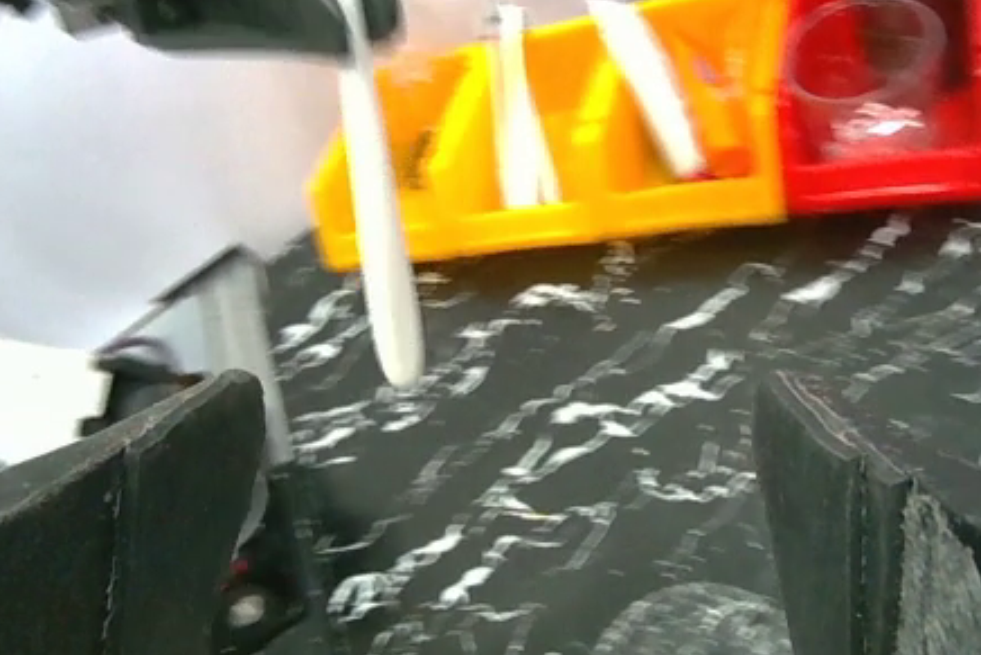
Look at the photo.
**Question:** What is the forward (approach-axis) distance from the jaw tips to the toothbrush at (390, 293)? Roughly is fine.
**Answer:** About 8 centimetres along the axis.

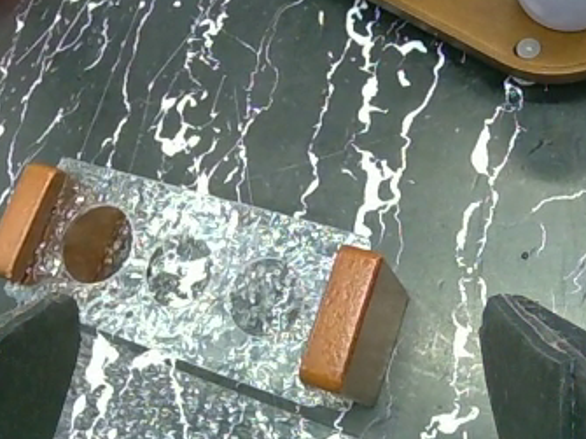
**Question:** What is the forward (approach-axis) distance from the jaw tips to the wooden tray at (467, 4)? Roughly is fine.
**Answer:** About 24 centimetres along the axis.

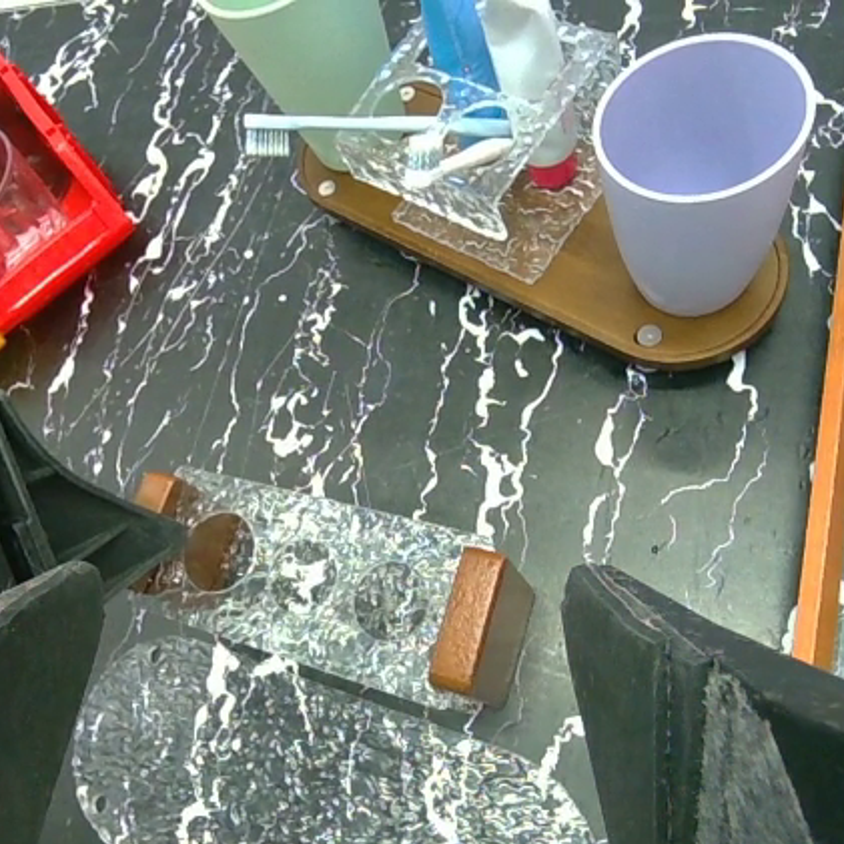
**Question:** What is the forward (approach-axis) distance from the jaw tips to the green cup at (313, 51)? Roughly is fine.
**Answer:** About 33 centimetres along the axis.

